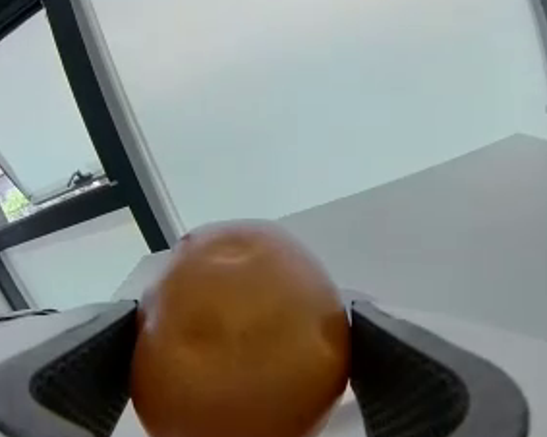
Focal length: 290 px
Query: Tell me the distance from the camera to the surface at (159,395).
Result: 0.087 meters
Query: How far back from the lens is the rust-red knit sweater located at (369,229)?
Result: No rust-red knit sweater in view, so I can't say.
